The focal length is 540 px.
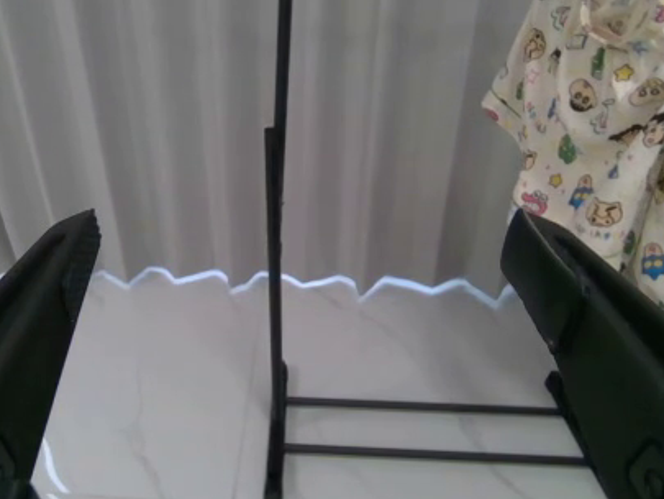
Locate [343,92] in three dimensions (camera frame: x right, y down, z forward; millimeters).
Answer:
(29, -440, 1509)

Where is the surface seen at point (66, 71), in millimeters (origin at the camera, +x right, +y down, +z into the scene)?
(-738, -497, 1386)

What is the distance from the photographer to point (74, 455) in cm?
118.7

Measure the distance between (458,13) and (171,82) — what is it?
0.785m

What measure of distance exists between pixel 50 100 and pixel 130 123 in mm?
233

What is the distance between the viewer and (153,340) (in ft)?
5.029

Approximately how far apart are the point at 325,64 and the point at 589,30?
76.2 cm

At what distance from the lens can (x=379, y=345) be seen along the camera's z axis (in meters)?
1.594

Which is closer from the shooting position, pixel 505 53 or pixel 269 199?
pixel 269 199

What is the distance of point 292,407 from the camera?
1.363 m

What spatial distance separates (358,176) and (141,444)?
968 millimetres

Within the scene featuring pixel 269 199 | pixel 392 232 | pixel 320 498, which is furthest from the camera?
pixel 392 232

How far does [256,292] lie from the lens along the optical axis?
1.749 m

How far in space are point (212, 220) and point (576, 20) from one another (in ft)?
3.892

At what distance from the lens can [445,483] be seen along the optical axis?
1223 mm

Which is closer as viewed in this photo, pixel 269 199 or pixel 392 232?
pixel 269 199

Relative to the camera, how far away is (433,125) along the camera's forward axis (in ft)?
5.157

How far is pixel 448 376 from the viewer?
151.1 centimetres

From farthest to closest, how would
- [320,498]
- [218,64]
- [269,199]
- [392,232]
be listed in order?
[392,232]
[218,64]
[320,498]
[269,199]

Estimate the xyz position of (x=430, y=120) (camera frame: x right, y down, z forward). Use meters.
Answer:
(0.276, -0.367, 1.565)

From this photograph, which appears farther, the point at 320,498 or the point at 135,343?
the point at 135,343

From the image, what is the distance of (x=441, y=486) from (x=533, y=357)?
0.546 meters

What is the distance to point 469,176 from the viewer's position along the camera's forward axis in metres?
1.661
